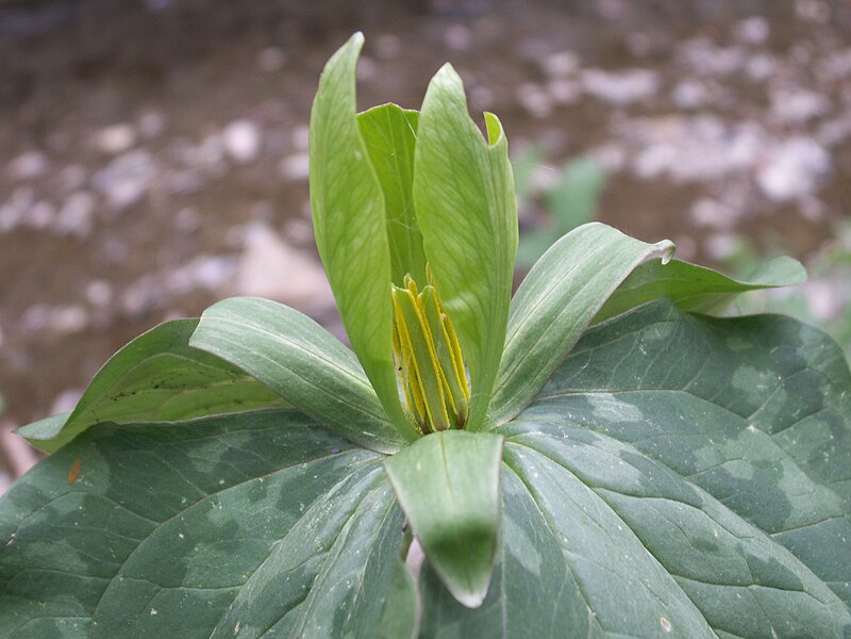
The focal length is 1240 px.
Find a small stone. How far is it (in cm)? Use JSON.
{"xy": [794, 169], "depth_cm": 58.9}
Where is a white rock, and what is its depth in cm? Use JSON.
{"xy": [281, 272], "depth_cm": 51.3}
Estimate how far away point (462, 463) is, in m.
0.164
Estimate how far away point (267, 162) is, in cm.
61.1
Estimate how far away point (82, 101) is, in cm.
70.7
